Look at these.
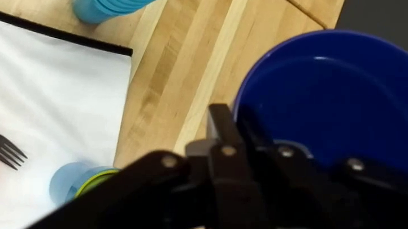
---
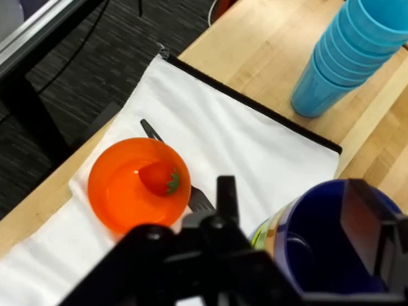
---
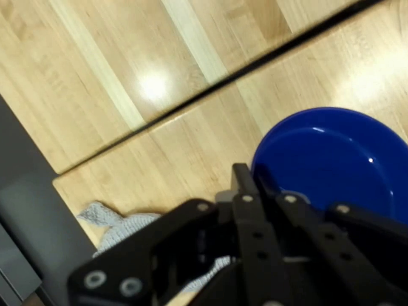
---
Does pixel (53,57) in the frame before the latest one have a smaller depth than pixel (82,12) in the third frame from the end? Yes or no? No.
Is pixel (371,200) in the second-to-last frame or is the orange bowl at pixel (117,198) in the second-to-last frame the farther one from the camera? The orange bowl at pixel (117,198) in the second-to-last frame.
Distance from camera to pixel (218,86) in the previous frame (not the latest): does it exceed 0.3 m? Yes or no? Yes.
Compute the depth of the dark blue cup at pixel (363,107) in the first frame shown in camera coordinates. 0.220 m.
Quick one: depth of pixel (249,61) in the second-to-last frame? 0.601 m.
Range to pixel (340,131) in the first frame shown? 0.221 m.
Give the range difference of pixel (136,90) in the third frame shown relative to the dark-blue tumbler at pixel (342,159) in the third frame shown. 0.199 m.
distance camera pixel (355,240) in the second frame 0.155 m.
